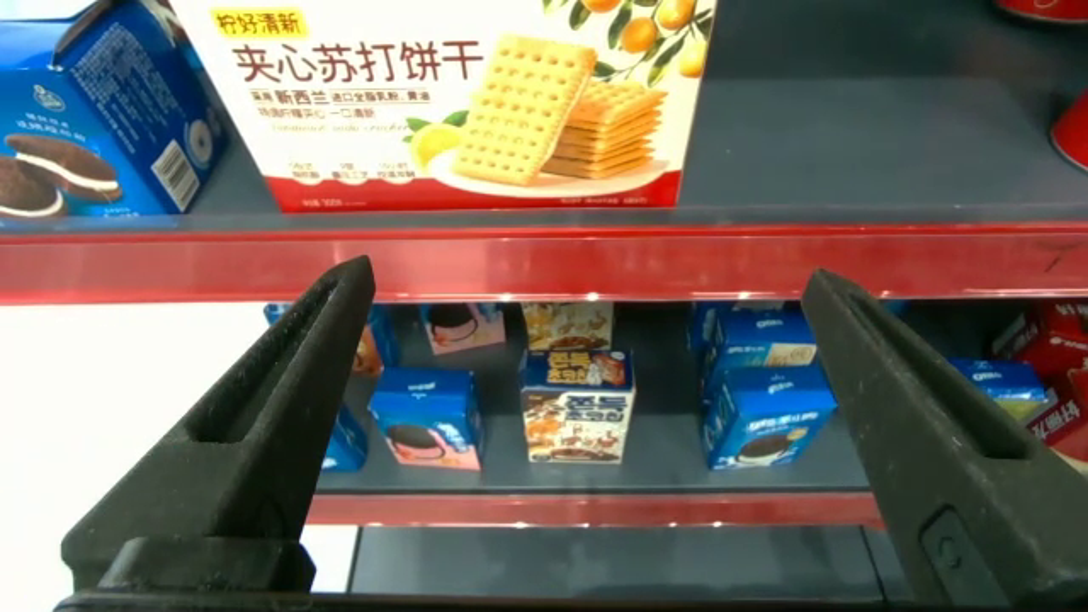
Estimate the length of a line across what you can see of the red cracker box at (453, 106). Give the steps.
Physical size ~ 20.2 cm
Endpoints: (226, 106), (694, 106)
Size in pixels = 694 - 226 = 468 px
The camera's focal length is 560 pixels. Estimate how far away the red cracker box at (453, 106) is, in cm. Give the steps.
Depth = focal length * physical size / size in pixels = 560 * 20.2 / 468 = 24.2 cm
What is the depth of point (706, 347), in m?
0.66
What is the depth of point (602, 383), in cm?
52.1
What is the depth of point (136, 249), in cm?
28.9
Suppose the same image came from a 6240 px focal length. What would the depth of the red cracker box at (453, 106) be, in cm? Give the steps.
Depth = focal length * physical size / size in pixels = 6240 * 20.2 / 468 = 269.3 cm
